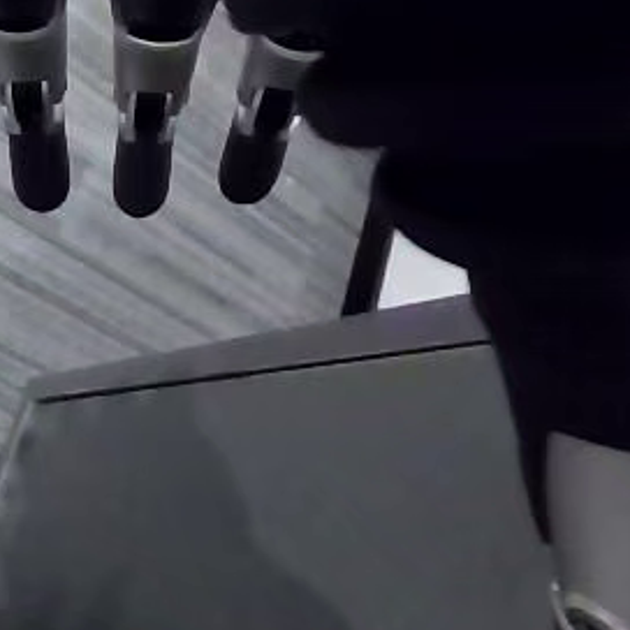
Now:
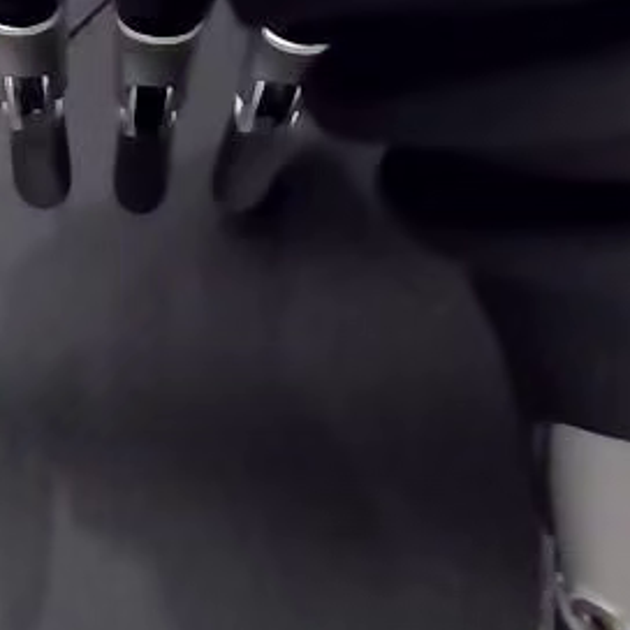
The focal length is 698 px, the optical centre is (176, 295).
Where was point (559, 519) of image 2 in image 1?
on the gripper
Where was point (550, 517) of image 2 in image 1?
on the gripper
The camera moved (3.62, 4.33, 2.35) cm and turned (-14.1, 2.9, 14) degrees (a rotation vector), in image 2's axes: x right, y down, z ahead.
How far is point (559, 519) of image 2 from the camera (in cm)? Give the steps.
Match in image 1: it moves with the camera, so can't triangulate
Depth ≈ 8.0 cm
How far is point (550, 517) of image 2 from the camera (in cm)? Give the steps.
Match in image 1: it moves with the camera, so can't triangulate
Depth ≈ 8.1 cm
